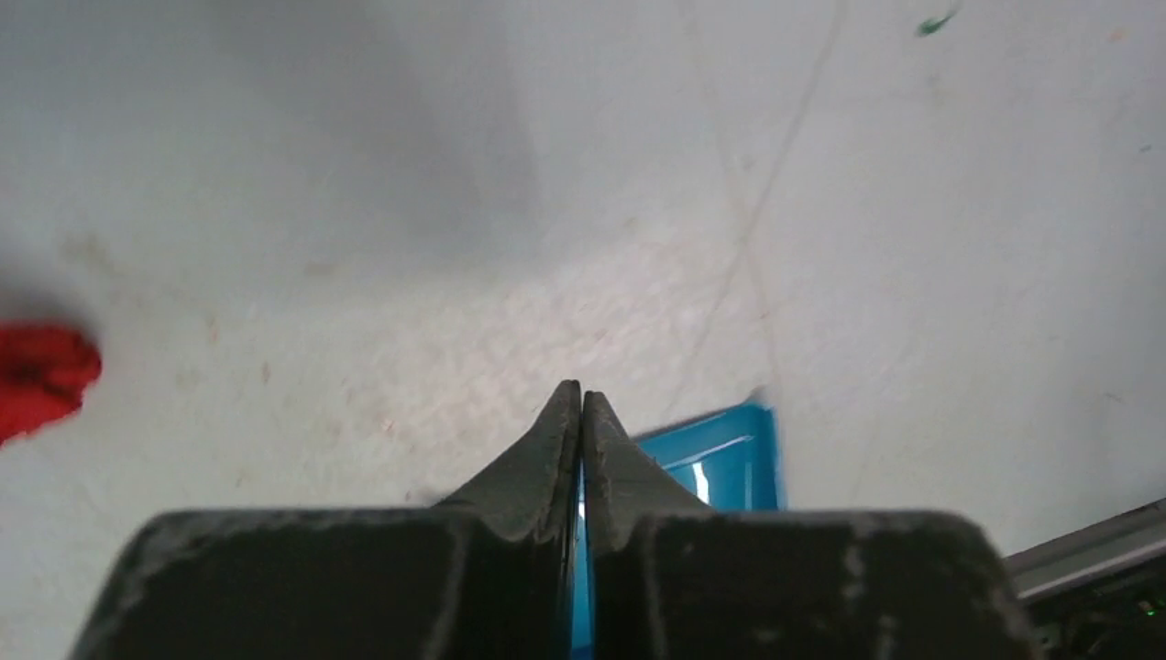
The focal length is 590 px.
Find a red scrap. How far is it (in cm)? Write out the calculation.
Location: (50, 363)
Edges: (50, 325), (50, 422)
Size in the image = 422 - 325 = 97 px
True size ~ 2.5 cm
Depth = focal length * true size / size in the image = 590 * 2.5 / 97 = 15.2 cm
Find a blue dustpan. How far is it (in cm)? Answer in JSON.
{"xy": [718, 454], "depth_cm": 21.7}
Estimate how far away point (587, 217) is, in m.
0.172
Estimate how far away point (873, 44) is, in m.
0.165
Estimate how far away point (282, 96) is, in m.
0.144
